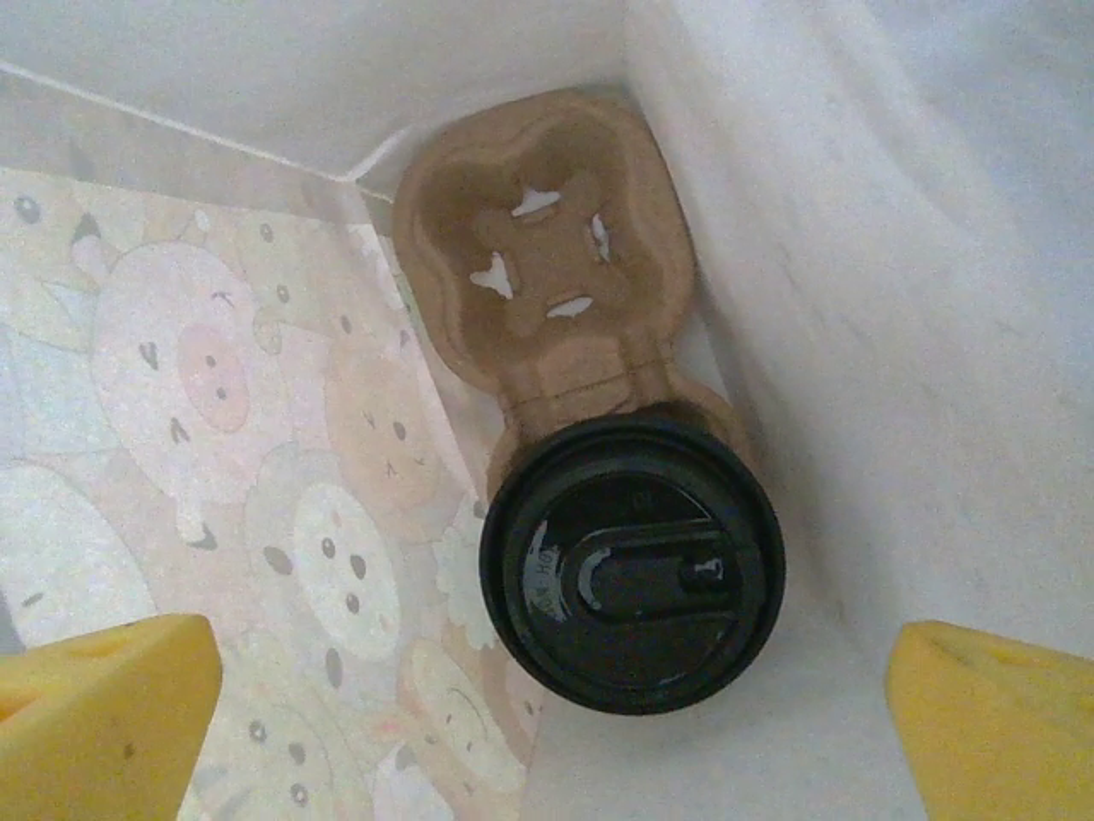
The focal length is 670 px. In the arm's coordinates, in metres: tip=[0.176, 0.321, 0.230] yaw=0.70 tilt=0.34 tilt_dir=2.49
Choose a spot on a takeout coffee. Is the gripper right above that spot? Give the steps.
Takeout coffee: pixel (629, 567)
Spot straight below the gripper: (577, 488)
Gap right in the image ≈ 0.015 m
Gap up in the image ≈ -0.021 m
Image right, in the arm's axes = (cos(yaw), sin(yaw)) = (cos(0.70), sin(0.70)) = (0.765, 0.644)
Image up, in the arm's axes = (-sin(yaw), cos(yaw)) = (-0.644, 0.765)
Move = gap right · image right + gap up · image up = 0.015 · (0.765, 0.644) + (-0.021) · (-0.644, 0.765) = (0.025, -0.006) m
Goal = tip + move = (0.176, 0.321) + (0.025, -0.006) = (0.201, 0.315) m
Distance to move = √(0.025² + (-0.006)²) = 0.026 m
Lined up (within 0.02 m)? 0.026 ≥ 0.02, so no
